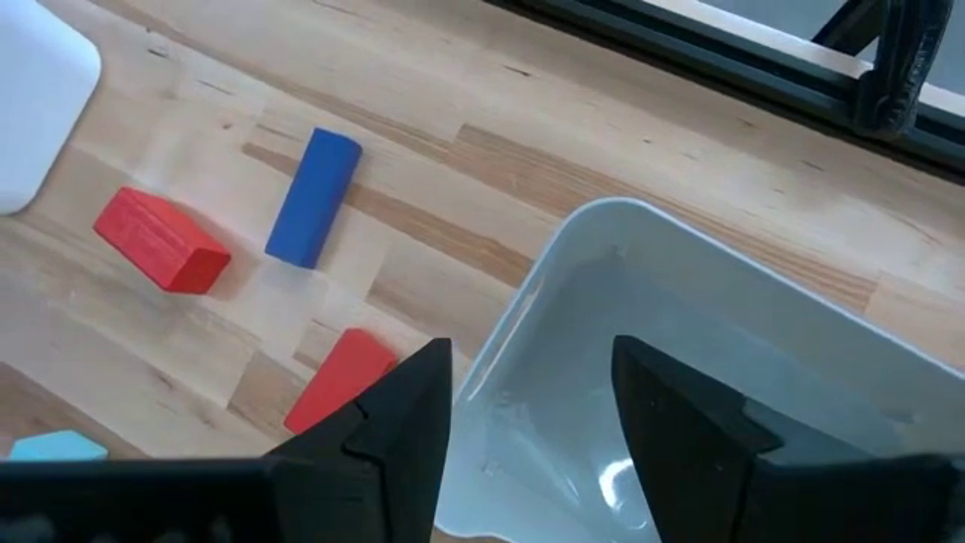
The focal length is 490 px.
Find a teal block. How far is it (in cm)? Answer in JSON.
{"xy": [62, 445], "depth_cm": 26.4}
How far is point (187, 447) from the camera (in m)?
0.274
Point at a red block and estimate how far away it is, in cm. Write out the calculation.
Pixel: (142, 225)
Endpoints: (139, 269), (184, 214)
Size in pixels = sqrt((184 - 139)**2 + (269 - 214)**2) = 71 px
Physical size ~ 3.9 cm
Depth = focal length * physical size / size in pixels = 490 * 3.9 / 71 = 26.9 cm
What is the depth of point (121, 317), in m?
0.289
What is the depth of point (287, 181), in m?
0.286
